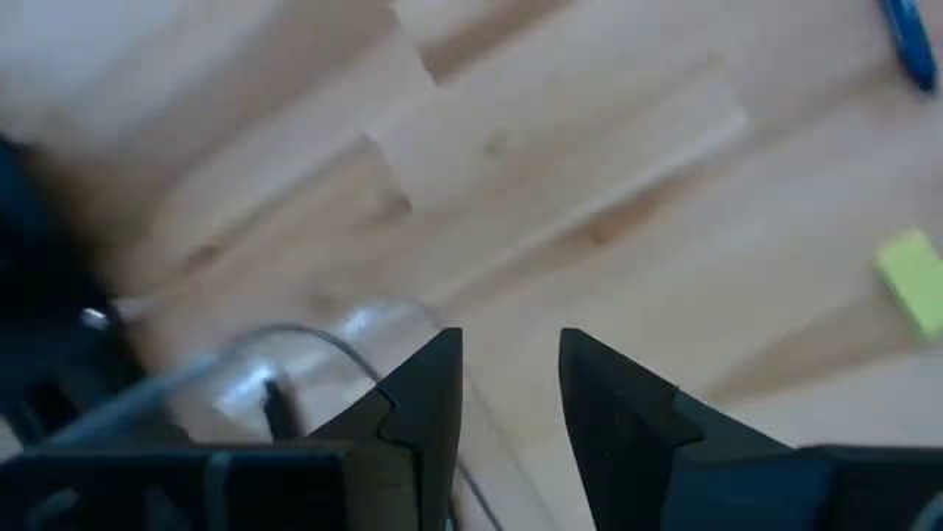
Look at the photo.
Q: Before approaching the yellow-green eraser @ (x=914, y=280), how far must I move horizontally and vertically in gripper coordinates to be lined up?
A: right 189mm, down 23mm
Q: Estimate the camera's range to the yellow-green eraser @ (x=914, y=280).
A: 215mm
